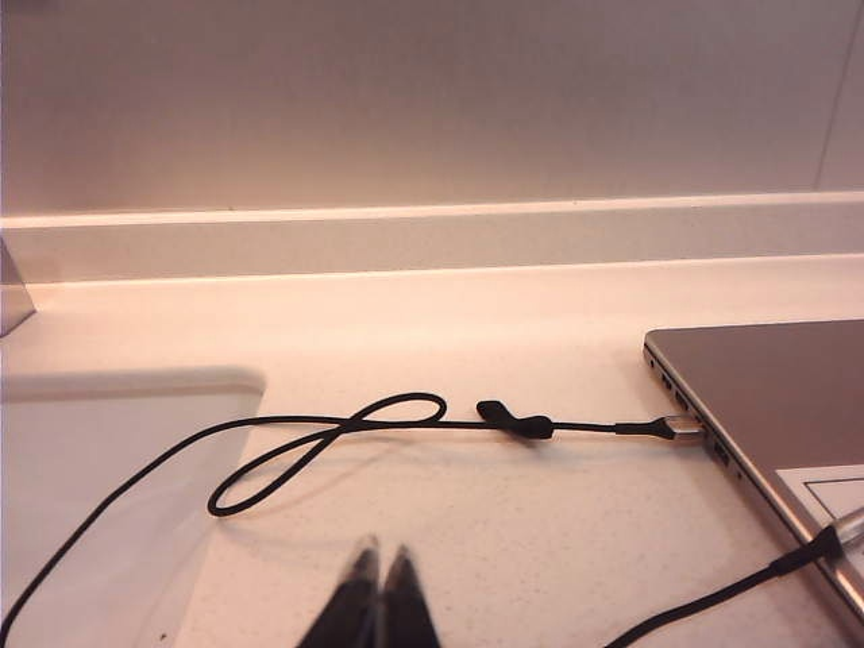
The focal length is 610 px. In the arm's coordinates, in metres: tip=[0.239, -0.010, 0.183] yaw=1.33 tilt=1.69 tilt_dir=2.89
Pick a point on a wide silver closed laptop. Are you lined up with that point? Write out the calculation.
Wide silver closed laptop: pixel (783, 405)
Going straight down, the gripper lands: below the picture
Offset right in the picture ≈ 0.169 m
Offset up in the picture ≈ 0.186 m
Picture right, in the arm's axes = (cos(yaw), sin(yaw)) = (cos(1.33), sin(1.33)) = (0.238, 0.971)
Picture up, in the arm's axes = (-sin(yaw), cos(yaw)) = (-0.971, 0.238)
Move = offset right × picture right + offset up × picture up = 0.169 × (0.238, 0.971) + 0.186 × (-0.971, 0.238) = (-0.140, 0.208) m
Target = tip + move = (0.239, -0.010) + (-0.140, 0.208) = (0.099, 0.198) m
Distance to move = √((-0.140)² + 0.208²) = 0.251 m
Lined up (within 0.02 m)? 0.251 ≥ 0.02, so no
